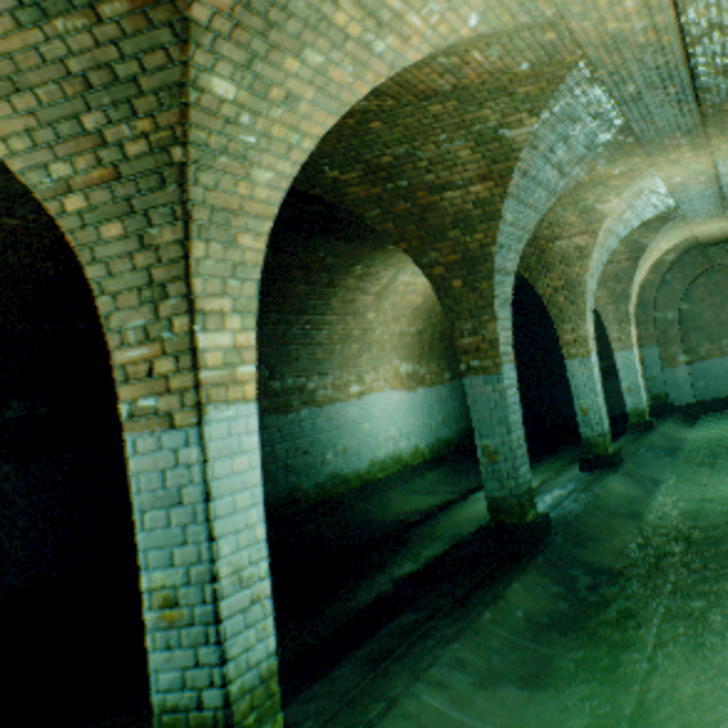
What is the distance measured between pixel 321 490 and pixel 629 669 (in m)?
9.46

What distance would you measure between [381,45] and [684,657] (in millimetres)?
4930

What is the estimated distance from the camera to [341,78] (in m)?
4.76

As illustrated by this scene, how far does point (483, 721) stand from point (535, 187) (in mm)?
5432

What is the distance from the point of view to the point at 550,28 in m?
5.78

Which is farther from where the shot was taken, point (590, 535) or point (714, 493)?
point (714, 493)

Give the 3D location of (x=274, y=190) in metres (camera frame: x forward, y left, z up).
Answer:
(4.76, 0.51, 1.05)

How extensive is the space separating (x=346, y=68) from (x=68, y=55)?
61.0 inches

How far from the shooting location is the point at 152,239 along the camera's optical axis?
169 inches

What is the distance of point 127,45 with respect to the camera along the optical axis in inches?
150

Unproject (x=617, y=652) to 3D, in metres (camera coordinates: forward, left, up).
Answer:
(6.17, -1.91, -2.07)

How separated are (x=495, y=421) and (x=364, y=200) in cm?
279

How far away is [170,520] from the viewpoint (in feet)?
14.5

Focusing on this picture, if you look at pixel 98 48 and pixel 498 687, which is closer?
pixel 98 48

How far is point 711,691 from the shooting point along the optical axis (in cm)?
545

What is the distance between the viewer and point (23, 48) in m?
3.98

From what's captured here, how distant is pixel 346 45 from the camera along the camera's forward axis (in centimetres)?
458

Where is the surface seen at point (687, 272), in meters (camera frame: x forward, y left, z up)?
(21.30, -9.14, 2.56)

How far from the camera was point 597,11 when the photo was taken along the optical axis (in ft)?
17.4

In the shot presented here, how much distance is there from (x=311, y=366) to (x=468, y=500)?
4.23m

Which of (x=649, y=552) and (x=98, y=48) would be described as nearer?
(x=98, y=48)

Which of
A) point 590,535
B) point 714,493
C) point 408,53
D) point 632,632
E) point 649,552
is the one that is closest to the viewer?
point 408,53

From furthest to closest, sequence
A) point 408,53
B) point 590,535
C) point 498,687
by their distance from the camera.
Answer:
point 590,535 → point 498,687 → point 408,53
